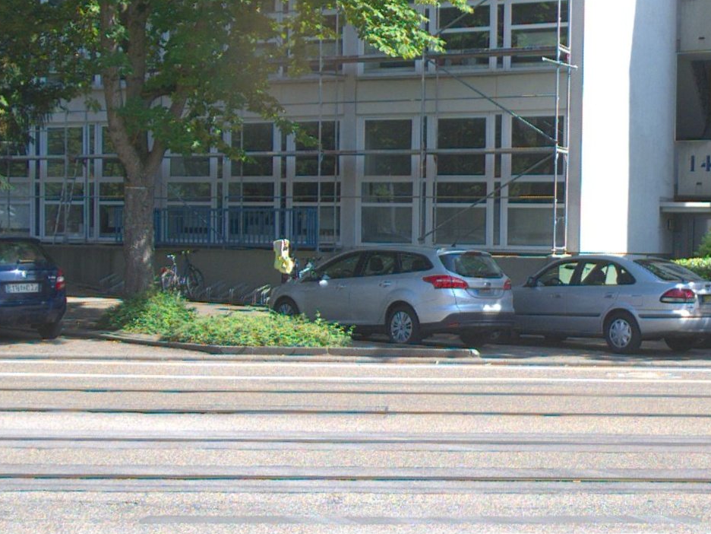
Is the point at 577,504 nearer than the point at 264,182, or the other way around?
the point at 577,504

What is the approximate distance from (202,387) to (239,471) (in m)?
4.74

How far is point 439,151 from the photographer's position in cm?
2669

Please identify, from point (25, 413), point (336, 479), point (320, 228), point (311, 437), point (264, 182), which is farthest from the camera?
point (264, 182)

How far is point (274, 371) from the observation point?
15072 millimetres

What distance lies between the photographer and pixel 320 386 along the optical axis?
13209 mm

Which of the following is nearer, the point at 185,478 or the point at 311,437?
the point at 185,478

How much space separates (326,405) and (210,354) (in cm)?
536

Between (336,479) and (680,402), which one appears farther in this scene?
(680,402)

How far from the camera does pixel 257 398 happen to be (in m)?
12.1

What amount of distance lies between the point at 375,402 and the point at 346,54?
17744 millimetres

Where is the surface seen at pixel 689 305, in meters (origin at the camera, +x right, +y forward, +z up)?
(4.83, 17.39, -0.52)

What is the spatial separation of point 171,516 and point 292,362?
918 cm

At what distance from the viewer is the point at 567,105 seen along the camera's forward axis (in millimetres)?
25997

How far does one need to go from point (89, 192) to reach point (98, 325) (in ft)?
40.8

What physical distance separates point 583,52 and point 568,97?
961mm

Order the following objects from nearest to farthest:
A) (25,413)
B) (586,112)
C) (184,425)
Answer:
(184,425) < (25,413) < (586,112)

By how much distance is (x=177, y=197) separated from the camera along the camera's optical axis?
31464mm

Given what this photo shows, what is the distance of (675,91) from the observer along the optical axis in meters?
32.7

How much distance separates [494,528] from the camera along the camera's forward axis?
6777 mm

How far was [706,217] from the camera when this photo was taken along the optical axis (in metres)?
32.3

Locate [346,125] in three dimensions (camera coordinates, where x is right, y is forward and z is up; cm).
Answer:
(-21, 2863, 312)

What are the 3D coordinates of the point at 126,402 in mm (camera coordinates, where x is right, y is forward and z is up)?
(-2140, 11824, -1208)
